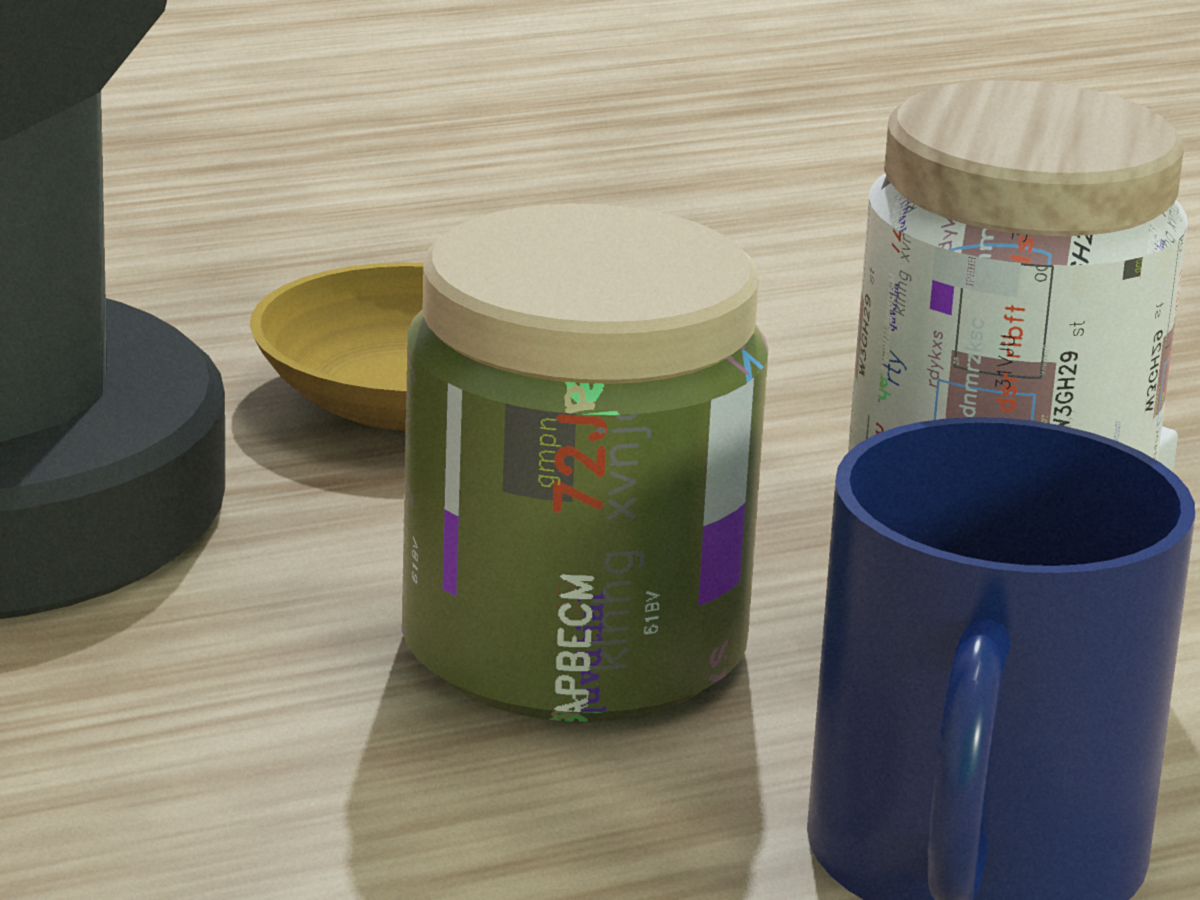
[request] What's the spatial distance between the mug at (996, 662) and the jar at (582, 460)? In mm, please. Roughly is fine. Number only.
[reply] 124
[request] Is the mug at (996, 662) less than 1000 millimeters away from where the picture was taken? Write 1 for yes and 0 for no.
[reply] 1
[request] If I'm looking through this camera, how far away is the spot at (314, 537)? In mm, please. Roughly is fine. Number only.
[reply] 842
[request] Measure the straight-line distance from the spot at (271, 183) to the spot at (78, 243). In mm, please. Roughly is fine. Number only.
[reply] 275
